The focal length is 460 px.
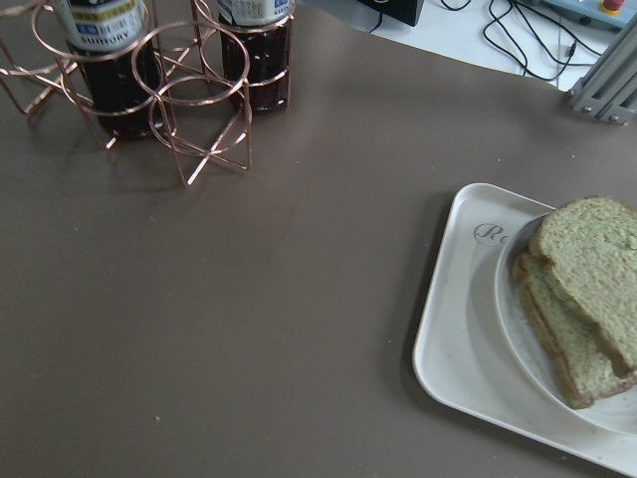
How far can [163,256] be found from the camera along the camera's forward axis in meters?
0.40

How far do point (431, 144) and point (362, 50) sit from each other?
148 millimetres

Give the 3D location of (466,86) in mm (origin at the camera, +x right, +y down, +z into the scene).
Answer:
(170, -179, 534)

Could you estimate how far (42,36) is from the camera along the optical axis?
0.50m

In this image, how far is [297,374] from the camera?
371 millimetres

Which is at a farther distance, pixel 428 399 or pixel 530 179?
pixel 530 179

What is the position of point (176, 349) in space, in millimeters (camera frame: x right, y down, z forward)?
(-114, 86, 371)

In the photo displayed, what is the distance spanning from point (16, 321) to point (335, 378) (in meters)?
0.26

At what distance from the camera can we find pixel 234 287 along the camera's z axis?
39.8 centimetres

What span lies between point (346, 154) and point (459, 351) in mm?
218

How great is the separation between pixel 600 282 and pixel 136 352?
37.4 cm

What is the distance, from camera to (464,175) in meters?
0.48

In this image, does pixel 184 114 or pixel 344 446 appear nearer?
pixel 344 446

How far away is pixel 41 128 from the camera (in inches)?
17.61

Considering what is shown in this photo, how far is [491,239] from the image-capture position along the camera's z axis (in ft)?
1.46

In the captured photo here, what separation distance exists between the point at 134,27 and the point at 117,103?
0.242ft

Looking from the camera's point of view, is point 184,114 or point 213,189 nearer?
point 213,189

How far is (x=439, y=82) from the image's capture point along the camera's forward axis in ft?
1.74

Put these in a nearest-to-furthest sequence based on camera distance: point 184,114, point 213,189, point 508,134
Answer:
point 213,189 < point 184,114 < point 508,134

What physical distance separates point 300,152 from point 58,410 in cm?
30.4

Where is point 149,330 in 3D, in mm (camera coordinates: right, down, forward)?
(-137, 71, 375)

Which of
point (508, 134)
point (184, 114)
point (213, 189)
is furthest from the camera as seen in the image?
point (508, 134)

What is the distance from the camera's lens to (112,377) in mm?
356
